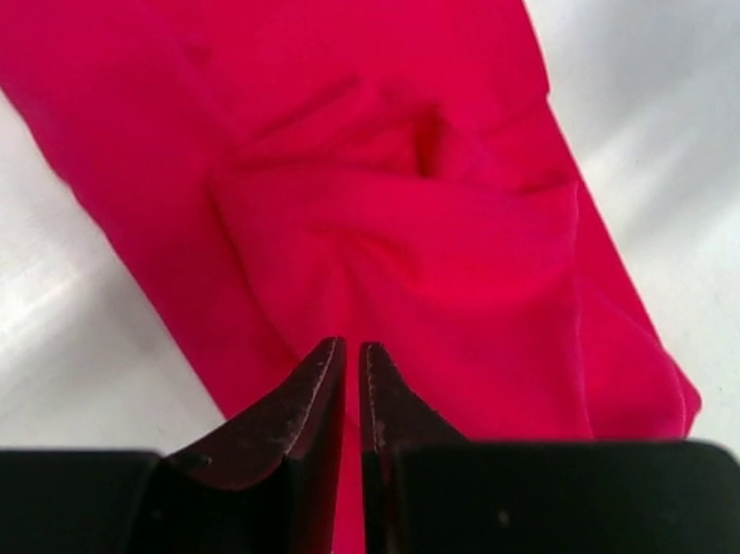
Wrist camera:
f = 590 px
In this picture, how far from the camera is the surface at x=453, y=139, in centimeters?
24.3cm
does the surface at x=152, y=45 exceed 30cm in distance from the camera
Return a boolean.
false
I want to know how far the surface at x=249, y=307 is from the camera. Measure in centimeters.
22.2cm
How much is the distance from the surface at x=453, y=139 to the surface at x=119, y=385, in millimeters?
163mm
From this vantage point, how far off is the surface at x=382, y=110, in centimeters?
23.6cm
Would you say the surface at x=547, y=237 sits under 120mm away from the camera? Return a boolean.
false
